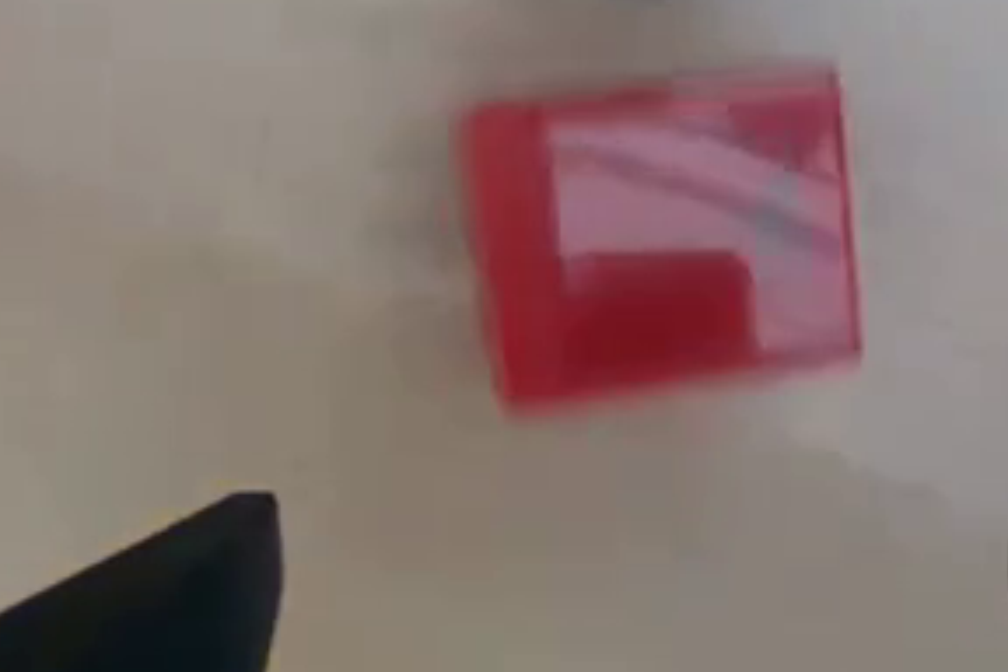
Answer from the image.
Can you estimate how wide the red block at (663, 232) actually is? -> 0.056 m.
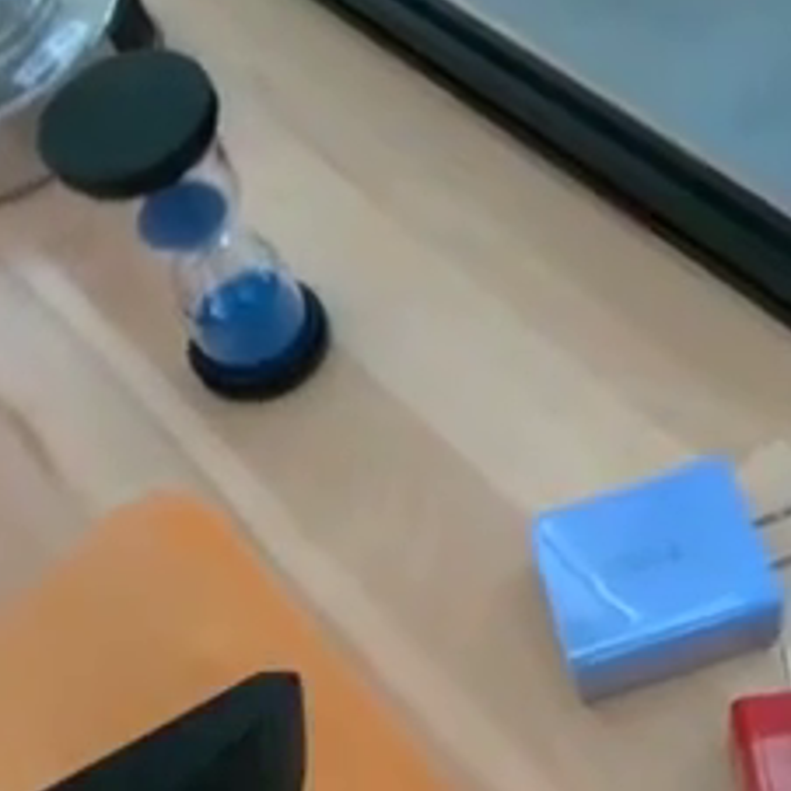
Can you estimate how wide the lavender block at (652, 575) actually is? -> 0.056 m.
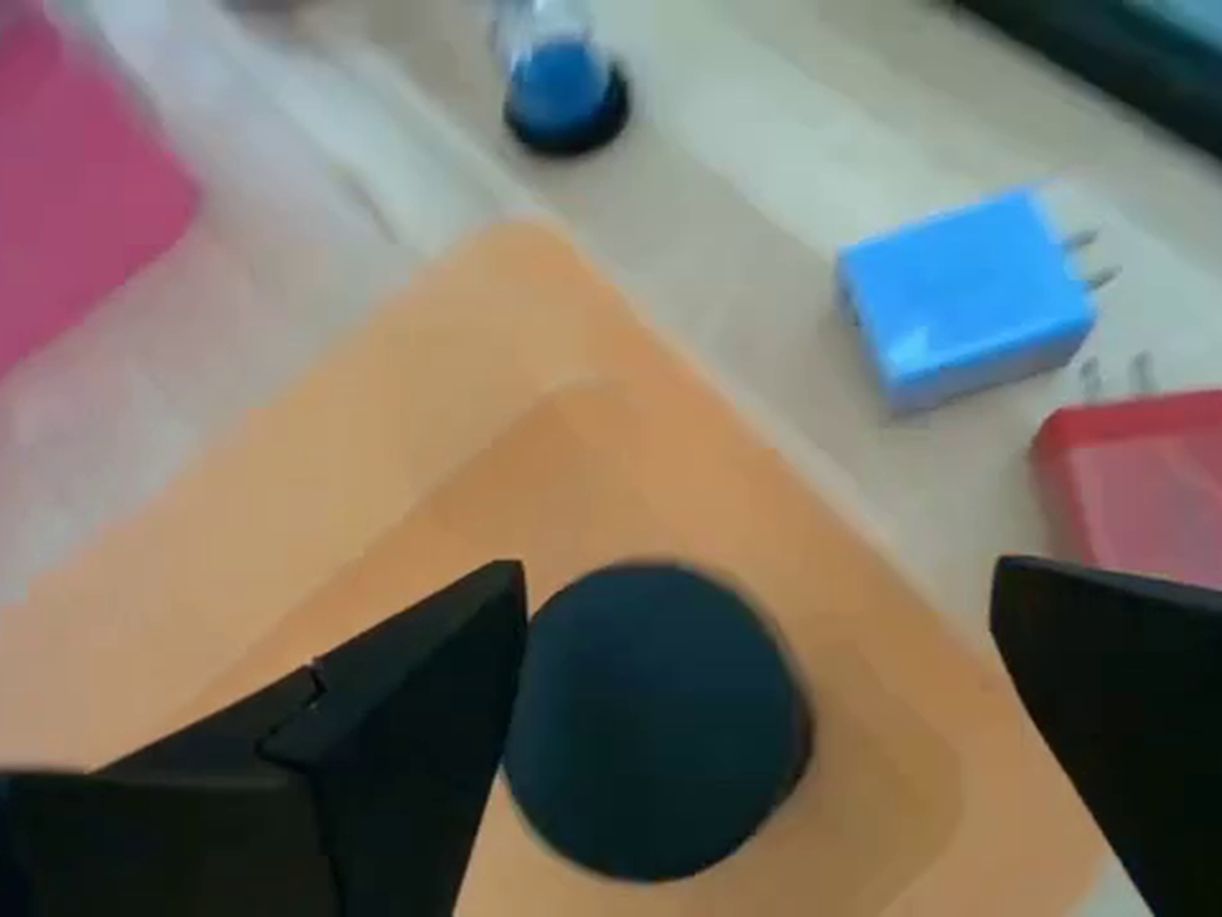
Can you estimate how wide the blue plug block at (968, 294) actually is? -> 0.058 m.
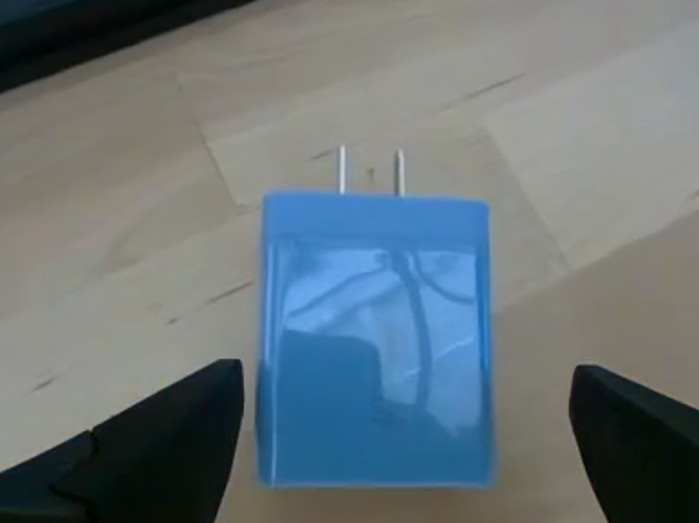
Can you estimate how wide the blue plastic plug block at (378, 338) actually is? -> 0.043 m.
